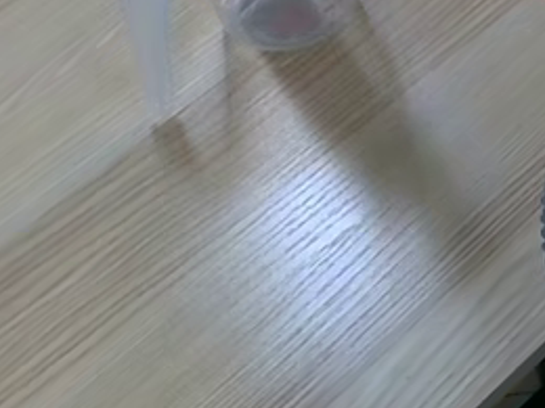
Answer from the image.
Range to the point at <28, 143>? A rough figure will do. About 17in.
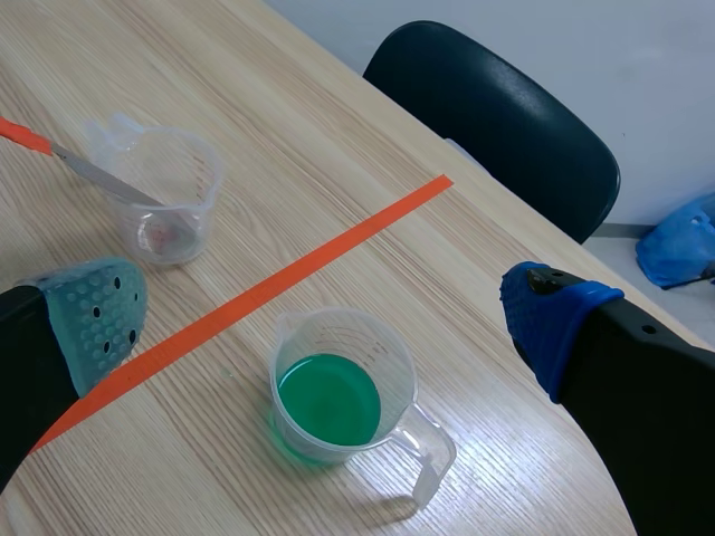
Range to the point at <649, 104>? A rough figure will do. About 49in.
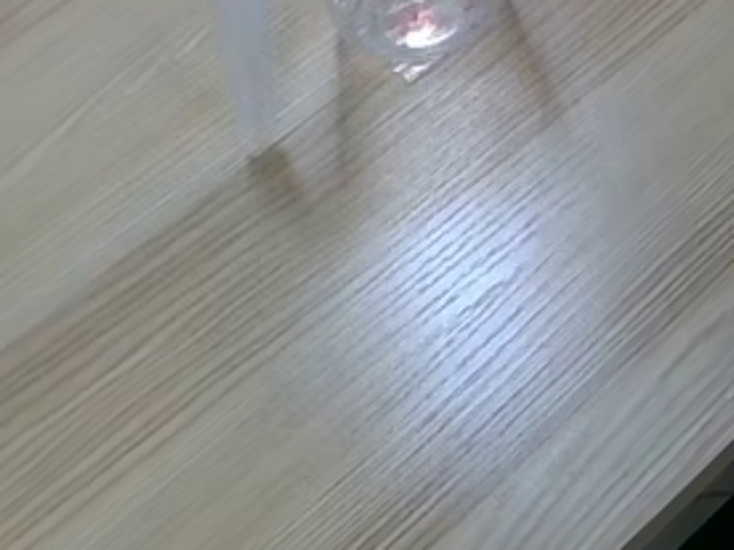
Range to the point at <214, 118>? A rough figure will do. About 17in.
